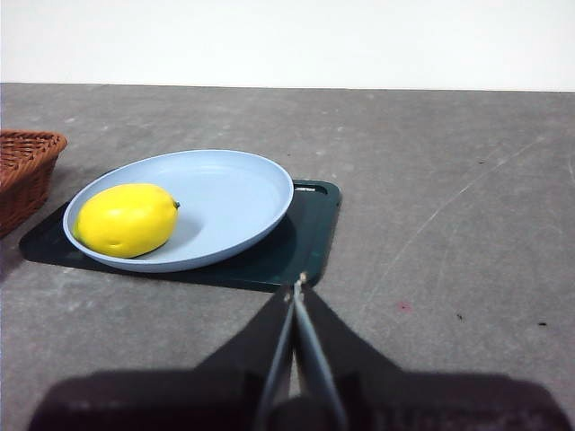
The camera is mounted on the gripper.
From the lens, pixel column 319, row 67 is about 72.1 cm away.
By my estimate, pixel column 304, row 264 is 32.1 cm from the camera.
The picture puts pixel column 98, row 208 at a depth of 30.5 cm.
In this image, the depth of pixel column 389, row 176 is roughly 44.8 cm.
The picture puts pixel column 482, row 349 at a depth of 25.5 cm.
Pixel column 379, row 234 sits 35.9 cm from the camera.
